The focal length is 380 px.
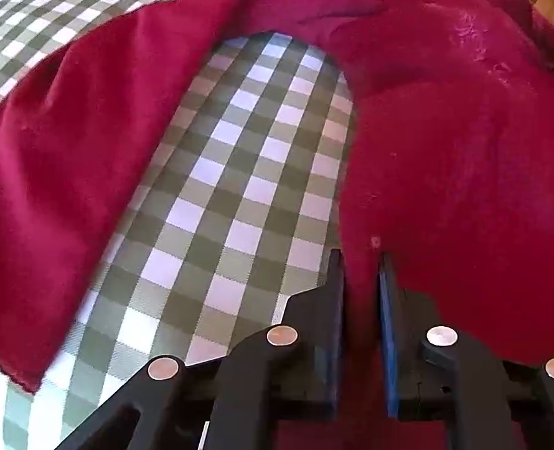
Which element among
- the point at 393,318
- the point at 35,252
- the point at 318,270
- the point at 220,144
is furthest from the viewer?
the point at 220,144

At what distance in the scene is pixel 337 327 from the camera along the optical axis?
3.46 inches

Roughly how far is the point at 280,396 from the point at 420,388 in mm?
27

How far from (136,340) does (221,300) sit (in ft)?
0.132

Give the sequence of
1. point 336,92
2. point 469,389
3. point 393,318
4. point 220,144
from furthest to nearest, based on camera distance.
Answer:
1. point 336,92
2. point 220,144
3. point 393,318
4. point 469,389

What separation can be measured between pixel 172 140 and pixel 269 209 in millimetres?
63

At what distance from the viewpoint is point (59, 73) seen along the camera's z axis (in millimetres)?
169

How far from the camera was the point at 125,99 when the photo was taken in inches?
6.91

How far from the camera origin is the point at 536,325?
0.507 ft

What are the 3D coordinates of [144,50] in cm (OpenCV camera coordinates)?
(-7.7, -9.1, 18.7)

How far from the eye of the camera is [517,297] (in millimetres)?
161

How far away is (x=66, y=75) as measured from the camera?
16.8cm

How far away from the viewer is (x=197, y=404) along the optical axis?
0.238ft

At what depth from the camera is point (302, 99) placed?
22.6 centimetres

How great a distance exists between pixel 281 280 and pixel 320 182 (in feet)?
0.195

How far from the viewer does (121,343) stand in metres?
0.140

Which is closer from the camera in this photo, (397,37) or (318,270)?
(318,270)

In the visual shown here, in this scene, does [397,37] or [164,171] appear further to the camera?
[397,37]

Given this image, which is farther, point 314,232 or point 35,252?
point 314,232

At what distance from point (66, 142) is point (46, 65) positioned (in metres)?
0.065

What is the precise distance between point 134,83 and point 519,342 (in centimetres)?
22.8

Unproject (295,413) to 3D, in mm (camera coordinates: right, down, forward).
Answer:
(2, 38, 70)

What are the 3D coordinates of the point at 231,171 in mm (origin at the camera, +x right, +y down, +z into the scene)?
(-23, -27, 194)
